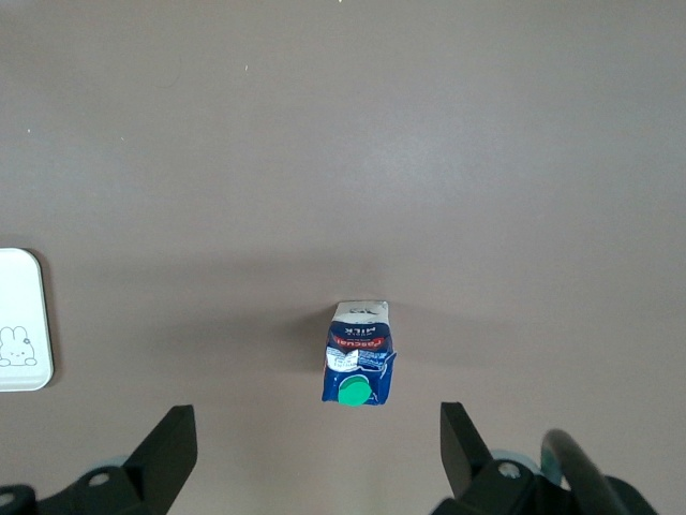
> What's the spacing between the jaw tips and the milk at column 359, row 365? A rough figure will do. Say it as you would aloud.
twenty-seven centimetres
